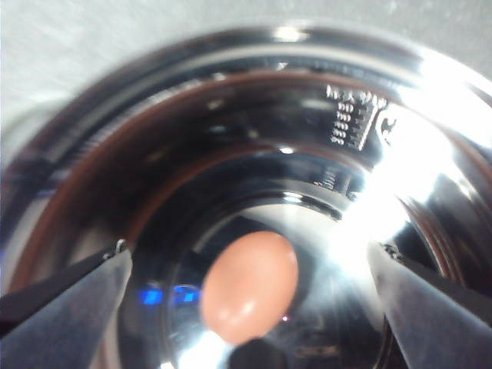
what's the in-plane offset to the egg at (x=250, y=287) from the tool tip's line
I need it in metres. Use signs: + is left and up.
+0.00, -0.03
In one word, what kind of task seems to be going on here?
Manipulation
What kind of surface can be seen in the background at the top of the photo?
A plain grey surface is visible at the top.
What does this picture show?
A gripper's two fingers reach into a shiny metal container that holds an orange-pink, egg-shaped object.
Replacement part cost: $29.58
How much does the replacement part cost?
The replacement part costs $29.58.
